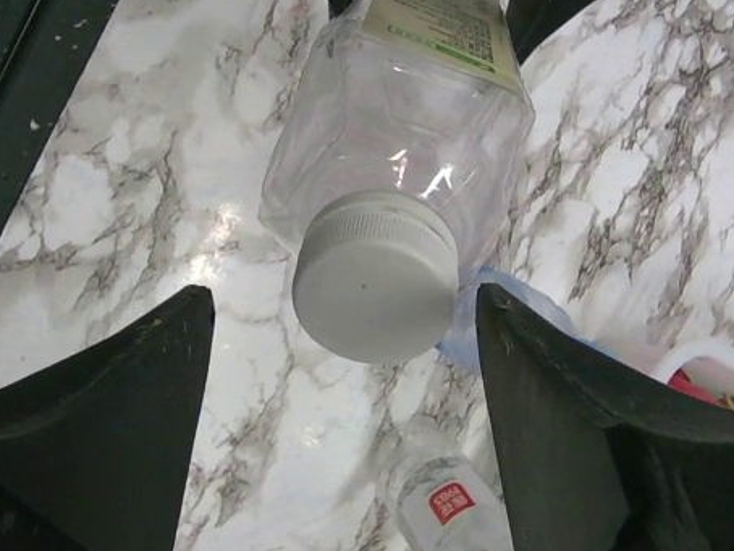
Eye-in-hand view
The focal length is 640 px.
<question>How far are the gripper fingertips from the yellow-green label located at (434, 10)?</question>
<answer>I'd put it at 12.3cm.</answer>
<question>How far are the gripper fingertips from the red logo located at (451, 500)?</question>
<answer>I'd put it at 28.6cm.</answer>
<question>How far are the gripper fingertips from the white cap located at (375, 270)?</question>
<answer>I'd put it at 1.2cm.</answer>
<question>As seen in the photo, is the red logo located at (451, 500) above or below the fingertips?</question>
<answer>In the photo, the red logo located at (451, 500) is below the fingertips.</answer>
